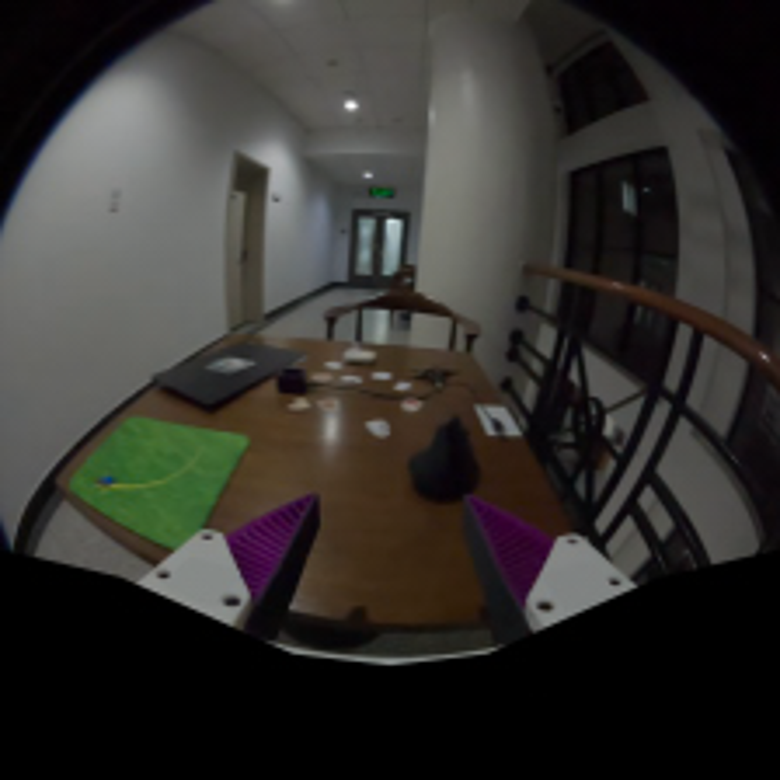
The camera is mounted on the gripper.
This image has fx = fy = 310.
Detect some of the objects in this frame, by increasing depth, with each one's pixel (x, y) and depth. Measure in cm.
green mat: [154, 478]; 28.1 cm
black cone-shaped object: [447, 468]; 31.8 cm
white paper piece: [377, 430]; 45.4 cm
black laptop: [207, 381]; 51.3 cm
small black box: [290, 381]; 52.5 cm
white paper piece: [412, 405]; 53.4 cm
wooden chair: [395, 301]; 142.6 cm

